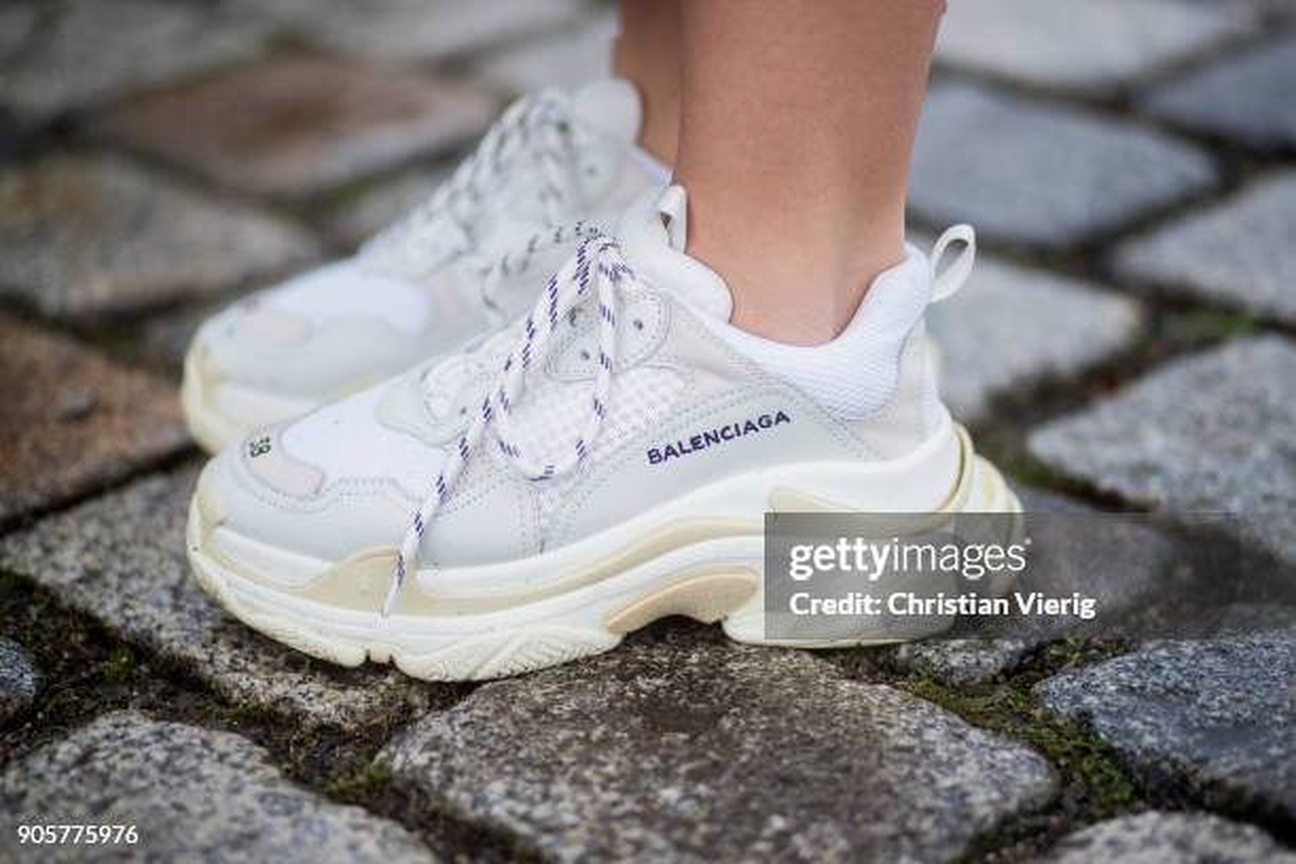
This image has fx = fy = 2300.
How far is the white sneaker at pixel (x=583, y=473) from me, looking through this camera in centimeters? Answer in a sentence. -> The white sneaker at pixel (x=583, y=473) has a depth from the camera of 76.1 centimetres.
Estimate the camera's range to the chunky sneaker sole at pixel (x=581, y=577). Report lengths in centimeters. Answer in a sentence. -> The distance between the lens and the chunky sneaker sole at pixel (x=581, y=577) is 76.6 centimetres.
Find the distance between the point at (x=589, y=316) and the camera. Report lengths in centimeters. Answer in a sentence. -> Looking through the camera, the point at (x=589, y=316) is about 76.6 centimetres away.
